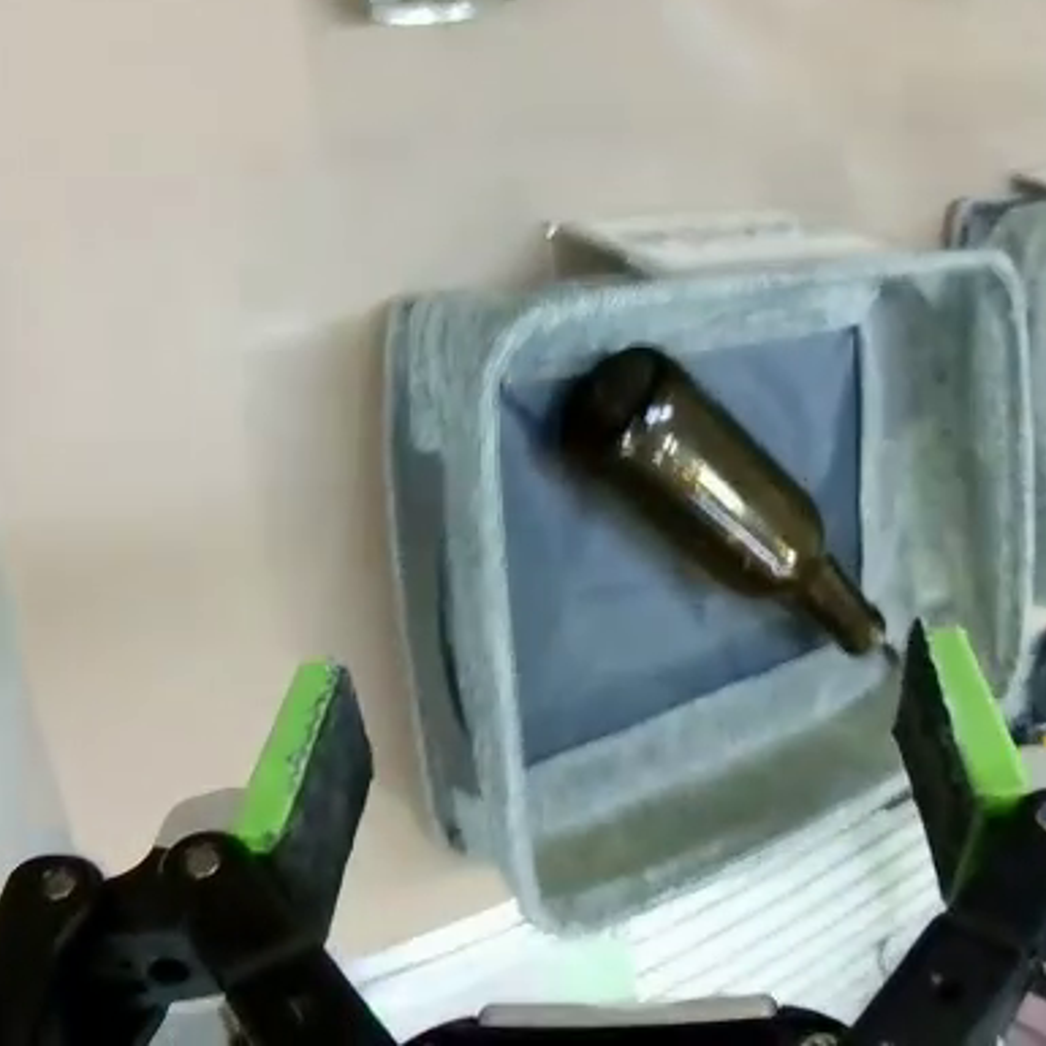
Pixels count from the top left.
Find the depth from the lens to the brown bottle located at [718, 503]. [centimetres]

About 36.7 cm from the camera.

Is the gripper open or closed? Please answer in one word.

Open

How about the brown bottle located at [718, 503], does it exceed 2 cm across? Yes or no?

yes

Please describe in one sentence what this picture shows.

The picture shows a dark brown glass bottle lying in a grey bin on a beige surface, with the black and green jaws of a gripper in the foreground.

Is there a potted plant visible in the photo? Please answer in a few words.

No, there is not.

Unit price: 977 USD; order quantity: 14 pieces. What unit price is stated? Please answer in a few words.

977 USD

